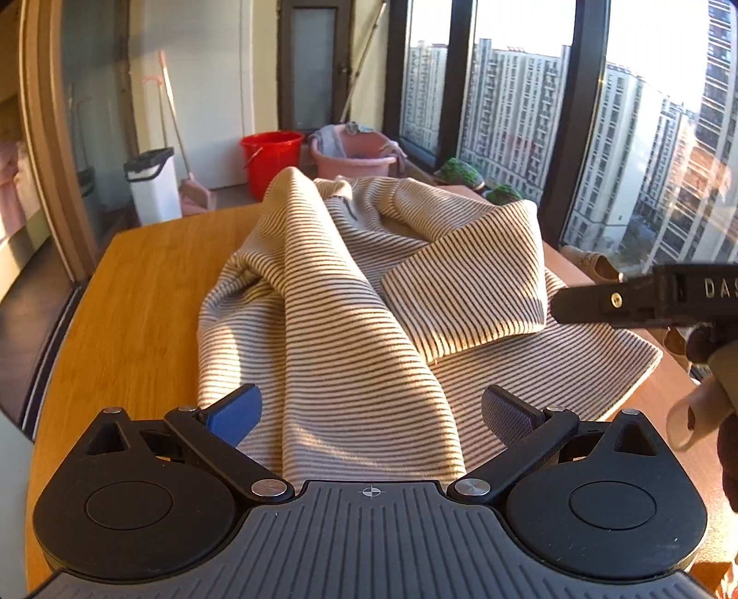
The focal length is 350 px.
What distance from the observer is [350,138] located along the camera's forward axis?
1669 mm

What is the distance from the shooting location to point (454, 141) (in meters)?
1.347

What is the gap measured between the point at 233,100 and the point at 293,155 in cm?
52.0

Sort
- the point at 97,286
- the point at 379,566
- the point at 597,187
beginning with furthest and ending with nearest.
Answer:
the point at 597,187 → the point at 97,286 → the point at 379,566

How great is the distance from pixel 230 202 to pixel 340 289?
180.9 cm

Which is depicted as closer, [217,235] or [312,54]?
[217,235]

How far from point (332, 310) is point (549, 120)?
40.71 inches

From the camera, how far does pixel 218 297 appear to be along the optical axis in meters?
0.247

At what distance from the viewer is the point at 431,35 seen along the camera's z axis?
4.380 ft

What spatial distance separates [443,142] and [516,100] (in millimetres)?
460

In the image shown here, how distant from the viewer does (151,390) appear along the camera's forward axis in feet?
0.648

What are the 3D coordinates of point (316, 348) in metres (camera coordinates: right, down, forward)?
(-0.029, 0.025, 0.191)

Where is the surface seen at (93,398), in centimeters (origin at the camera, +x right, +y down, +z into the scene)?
(-19.9, 6.9, 18.4)

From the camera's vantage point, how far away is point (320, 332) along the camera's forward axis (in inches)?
7.64

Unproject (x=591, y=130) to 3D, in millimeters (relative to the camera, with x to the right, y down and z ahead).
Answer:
(592, -461, 689)

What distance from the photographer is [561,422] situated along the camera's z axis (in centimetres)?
8.5

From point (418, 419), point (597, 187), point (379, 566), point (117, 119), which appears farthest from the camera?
point (117, 119)

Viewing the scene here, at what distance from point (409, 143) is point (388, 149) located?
340mm

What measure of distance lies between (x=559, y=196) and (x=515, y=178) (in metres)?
0.283

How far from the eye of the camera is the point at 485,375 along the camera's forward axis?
21.1cm

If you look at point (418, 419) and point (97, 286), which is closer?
point (418, 419)

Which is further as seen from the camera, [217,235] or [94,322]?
[217,235]

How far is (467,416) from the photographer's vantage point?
0.612 feet
